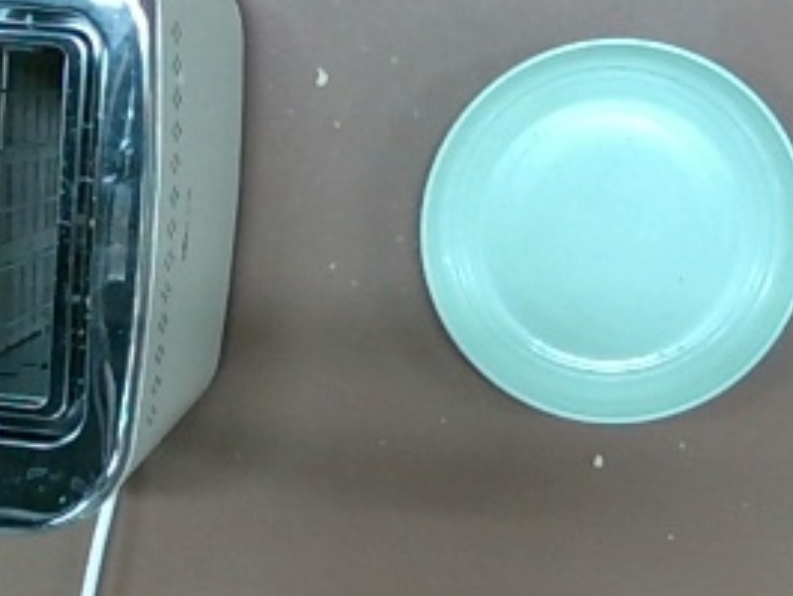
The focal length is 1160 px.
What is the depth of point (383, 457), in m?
0.630
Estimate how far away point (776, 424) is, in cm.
62.2
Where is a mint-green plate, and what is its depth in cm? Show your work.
Pixel: (618, 213)
Edges: (615, 40), (615, 421)
Apparent size = 421 - 40 = 381 px
Real size ~ 19.8 cm
Depth = focal length * real size / apparent size = 1160 * 19.8 / 381 = 60.3 cm
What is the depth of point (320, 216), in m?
0.617
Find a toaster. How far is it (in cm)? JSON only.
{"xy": [81, 37], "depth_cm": 42.6}
